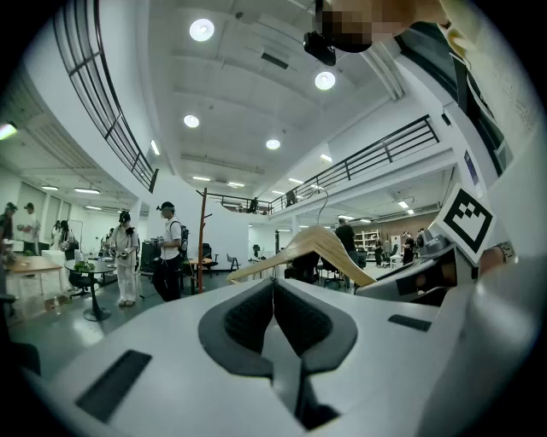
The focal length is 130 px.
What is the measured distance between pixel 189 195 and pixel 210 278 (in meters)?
3.49

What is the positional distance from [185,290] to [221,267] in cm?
241.2

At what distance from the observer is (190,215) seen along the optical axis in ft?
15.56

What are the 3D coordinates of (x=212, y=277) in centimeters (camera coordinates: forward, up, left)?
(406.2, -214.6, 213.0)

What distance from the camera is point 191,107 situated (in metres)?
3.63

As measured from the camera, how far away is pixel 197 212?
494.2 cm

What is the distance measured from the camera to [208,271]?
4699mm

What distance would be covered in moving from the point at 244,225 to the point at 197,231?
2191 mm

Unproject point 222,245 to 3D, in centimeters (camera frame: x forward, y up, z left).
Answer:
(527.5, -122.0, 216.0)

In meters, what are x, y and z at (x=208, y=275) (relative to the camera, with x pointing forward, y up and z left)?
(4.325, -2.193, 2.400)

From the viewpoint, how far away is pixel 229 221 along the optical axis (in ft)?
18.69

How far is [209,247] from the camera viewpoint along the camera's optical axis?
15.806ft

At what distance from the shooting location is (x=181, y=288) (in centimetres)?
270.3

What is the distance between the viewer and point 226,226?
5.54 meters

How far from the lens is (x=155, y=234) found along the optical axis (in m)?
3.92
